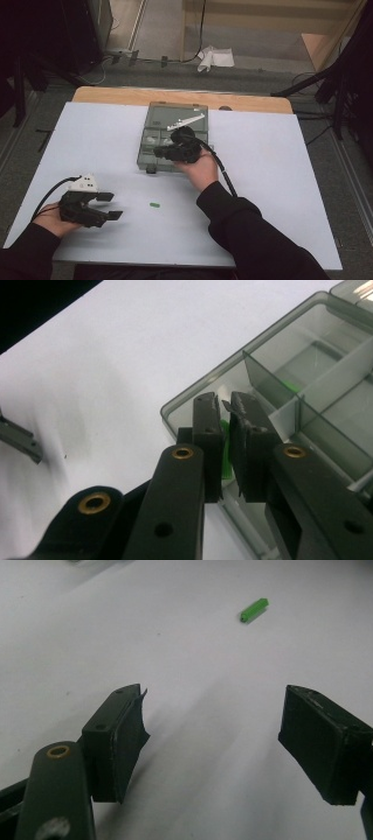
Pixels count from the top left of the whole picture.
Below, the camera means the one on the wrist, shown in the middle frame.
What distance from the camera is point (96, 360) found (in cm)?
27.7

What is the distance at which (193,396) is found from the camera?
15.9cm

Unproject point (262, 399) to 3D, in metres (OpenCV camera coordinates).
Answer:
(0.055, -0.015, 0.178)

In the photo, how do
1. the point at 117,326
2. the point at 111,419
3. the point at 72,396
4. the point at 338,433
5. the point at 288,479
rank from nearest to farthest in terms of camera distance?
the point at 288,479 < the point at 338,433 < the point at 111,419 < the point at 72,396 < the point at 117,326

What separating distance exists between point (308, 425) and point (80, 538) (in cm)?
13.1

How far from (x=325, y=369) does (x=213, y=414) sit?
123 mm

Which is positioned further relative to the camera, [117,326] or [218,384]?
[117,326]

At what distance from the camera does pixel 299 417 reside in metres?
0.142

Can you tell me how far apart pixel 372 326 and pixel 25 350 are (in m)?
0.377

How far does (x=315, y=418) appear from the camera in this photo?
0.411ft

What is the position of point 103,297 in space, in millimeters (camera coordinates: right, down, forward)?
(-107, -159, 335)

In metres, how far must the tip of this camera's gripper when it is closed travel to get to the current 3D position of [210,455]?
0.030

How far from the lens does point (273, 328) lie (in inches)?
6.20

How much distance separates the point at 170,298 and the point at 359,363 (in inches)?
8.33

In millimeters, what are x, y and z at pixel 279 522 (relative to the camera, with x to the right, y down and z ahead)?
(26, 29, 70)

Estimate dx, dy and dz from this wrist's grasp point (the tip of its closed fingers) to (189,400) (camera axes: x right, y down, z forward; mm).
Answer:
(-15, -19, 49)

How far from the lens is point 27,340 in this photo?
0.352m

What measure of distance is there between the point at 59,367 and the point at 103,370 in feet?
0.220

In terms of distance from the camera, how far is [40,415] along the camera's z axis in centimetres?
26.8

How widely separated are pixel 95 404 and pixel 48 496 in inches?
3.45

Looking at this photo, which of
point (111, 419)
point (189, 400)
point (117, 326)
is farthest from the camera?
point (117, 326)

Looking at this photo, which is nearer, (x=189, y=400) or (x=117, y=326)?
(x=189, y=400)

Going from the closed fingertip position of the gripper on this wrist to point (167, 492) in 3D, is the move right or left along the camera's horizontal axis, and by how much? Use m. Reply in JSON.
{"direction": "left", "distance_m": 0.021}

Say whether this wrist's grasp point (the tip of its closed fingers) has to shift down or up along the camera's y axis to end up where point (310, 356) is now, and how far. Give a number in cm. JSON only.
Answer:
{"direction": "up", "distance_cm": 5.4}

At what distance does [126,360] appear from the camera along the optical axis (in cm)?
25.9

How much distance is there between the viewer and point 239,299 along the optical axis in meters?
0.240
